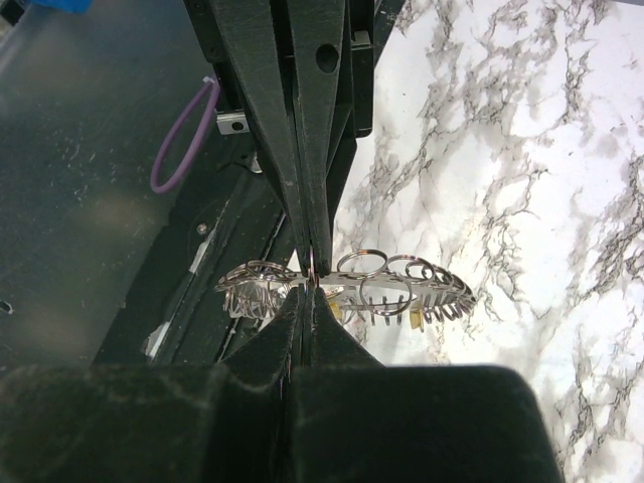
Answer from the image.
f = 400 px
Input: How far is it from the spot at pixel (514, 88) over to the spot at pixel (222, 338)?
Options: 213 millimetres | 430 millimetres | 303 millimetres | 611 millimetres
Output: 430 millimetres
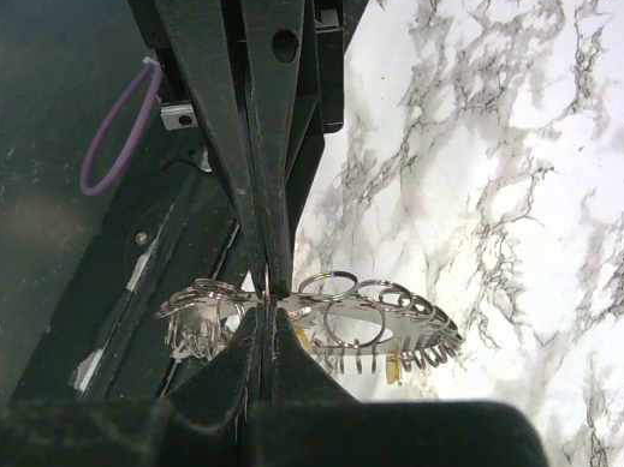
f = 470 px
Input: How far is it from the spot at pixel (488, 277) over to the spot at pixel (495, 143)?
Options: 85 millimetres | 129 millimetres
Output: 129 millimetres
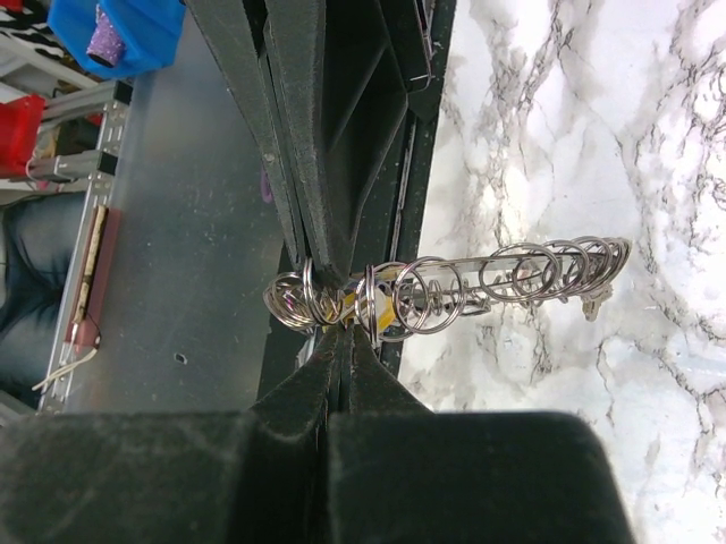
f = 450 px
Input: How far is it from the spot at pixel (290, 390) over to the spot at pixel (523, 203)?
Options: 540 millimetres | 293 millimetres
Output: 293 millimetres
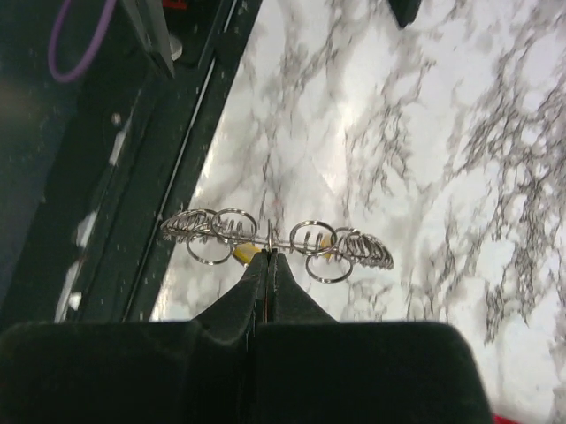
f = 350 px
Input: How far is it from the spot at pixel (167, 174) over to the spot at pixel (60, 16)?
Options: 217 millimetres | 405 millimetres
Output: 217 millimetres
